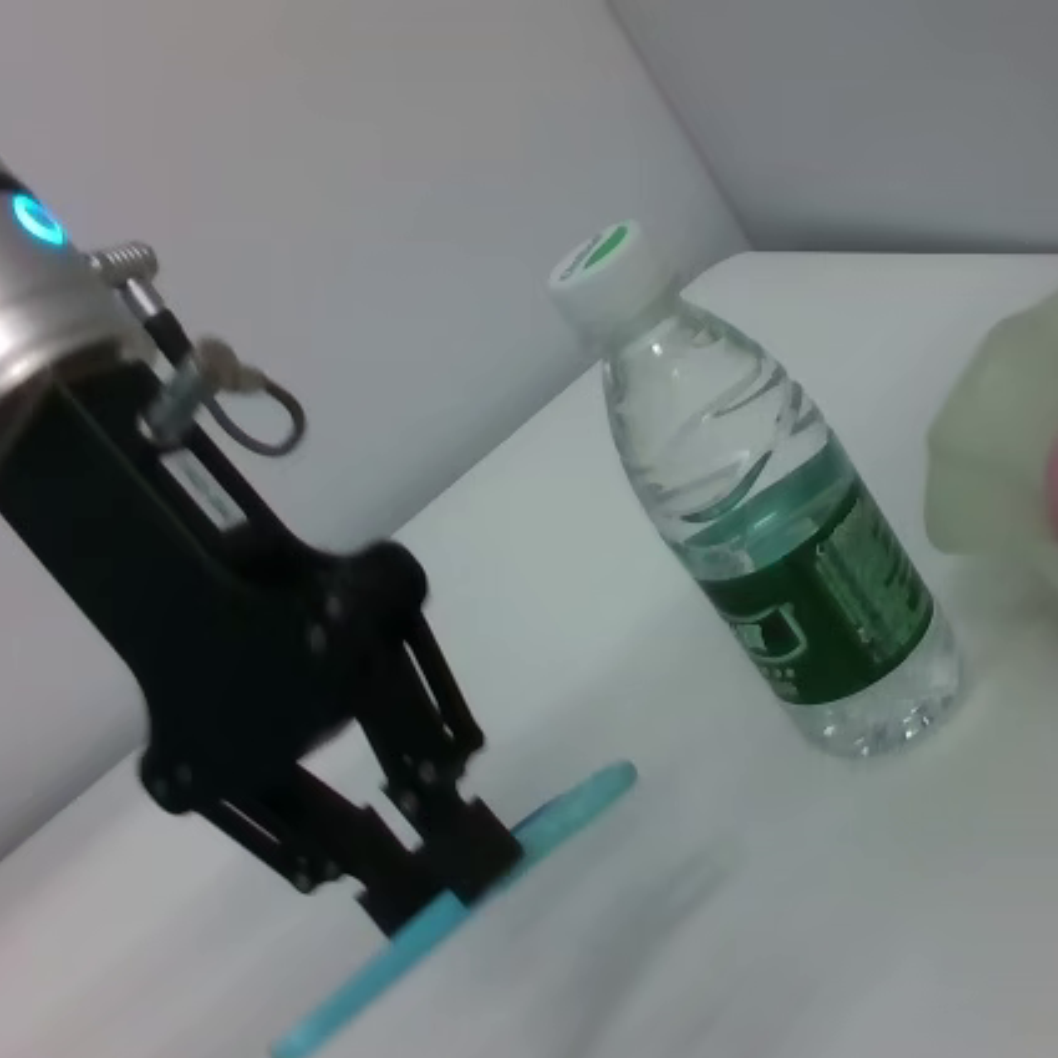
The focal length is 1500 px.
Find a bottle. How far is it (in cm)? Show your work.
Pixel: (782, 561)
Edges: (590, 241), (912, 741)
Size in the image = sqrt((912 - 590)^2 + (741 - 241)^2) = 595 px
Physical size: about 17.9 cm
Distance = focal length * physical size / size in the image = 1500 * 17.9 / 595 = 45.1 cm
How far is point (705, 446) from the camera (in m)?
0.42
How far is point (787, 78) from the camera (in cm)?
78.0
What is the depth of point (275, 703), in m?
0.33
